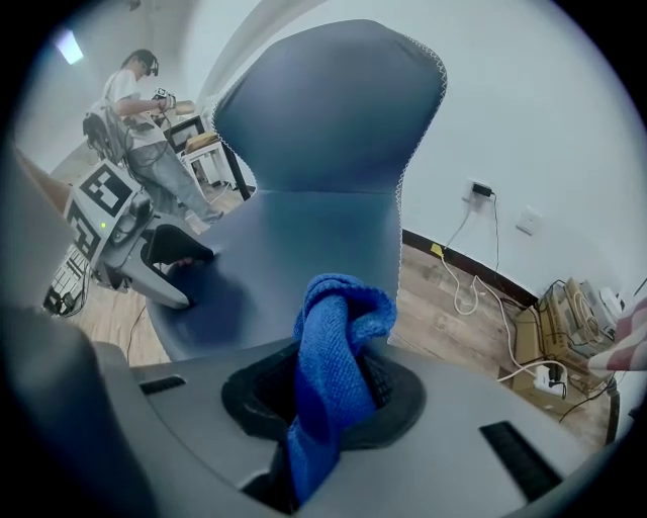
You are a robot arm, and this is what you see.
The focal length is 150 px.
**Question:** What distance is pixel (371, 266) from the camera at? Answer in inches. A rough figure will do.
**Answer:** 7 in

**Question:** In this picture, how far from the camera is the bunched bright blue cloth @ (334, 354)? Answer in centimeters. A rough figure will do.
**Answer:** 6 cm

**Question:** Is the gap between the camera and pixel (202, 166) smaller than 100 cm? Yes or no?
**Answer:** no

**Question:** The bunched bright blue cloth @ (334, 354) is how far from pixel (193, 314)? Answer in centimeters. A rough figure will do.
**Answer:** 18 cm

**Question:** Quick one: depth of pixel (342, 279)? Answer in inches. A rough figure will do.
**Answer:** 4 in

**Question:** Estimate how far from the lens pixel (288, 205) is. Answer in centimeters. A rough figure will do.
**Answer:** 30 cm

